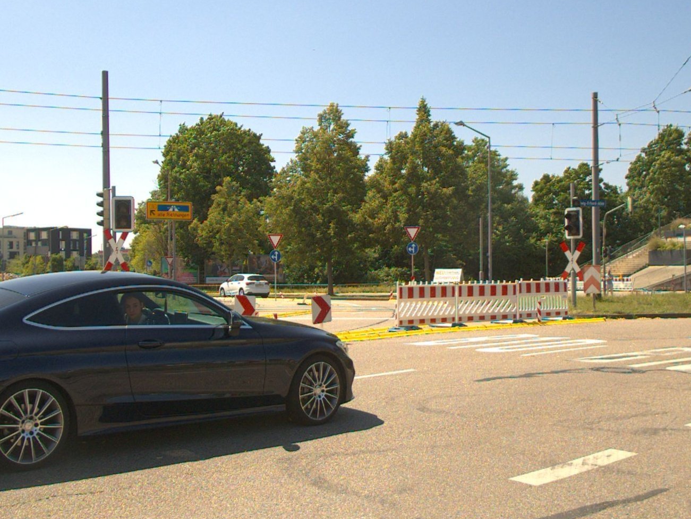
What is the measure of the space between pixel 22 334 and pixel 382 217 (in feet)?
163

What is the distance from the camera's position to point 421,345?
16025mm

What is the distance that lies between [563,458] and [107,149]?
29.1 meters

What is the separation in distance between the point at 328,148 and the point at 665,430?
54.3 m

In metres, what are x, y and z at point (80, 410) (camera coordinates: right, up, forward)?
(-2.02, -1.09, 6.44)

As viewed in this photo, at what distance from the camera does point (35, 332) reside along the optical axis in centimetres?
632

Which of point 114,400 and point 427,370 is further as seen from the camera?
point 427,370

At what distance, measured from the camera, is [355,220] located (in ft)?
194

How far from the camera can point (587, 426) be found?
8170 millimetres

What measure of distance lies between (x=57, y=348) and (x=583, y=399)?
234 inches

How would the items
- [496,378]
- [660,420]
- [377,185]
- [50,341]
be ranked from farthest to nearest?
[377,185], [496,378], [660,420], [50,341]

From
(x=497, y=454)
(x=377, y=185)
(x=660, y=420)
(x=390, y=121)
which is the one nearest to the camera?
(x=497, y=454)

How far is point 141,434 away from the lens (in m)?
7.48

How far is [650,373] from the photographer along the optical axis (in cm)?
1220

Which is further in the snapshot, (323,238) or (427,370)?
(323,238)

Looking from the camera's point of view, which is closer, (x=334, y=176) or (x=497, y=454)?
(x=497, y=454)

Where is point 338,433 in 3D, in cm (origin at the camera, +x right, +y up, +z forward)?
(-6, -149, 771)

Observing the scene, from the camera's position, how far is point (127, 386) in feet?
21.9

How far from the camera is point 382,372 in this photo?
39.2 ft

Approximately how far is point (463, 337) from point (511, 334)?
5.49 feet

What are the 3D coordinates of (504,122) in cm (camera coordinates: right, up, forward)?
(623, 513, 3408)

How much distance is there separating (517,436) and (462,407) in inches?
54.5

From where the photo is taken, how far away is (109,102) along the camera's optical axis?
3327 cm
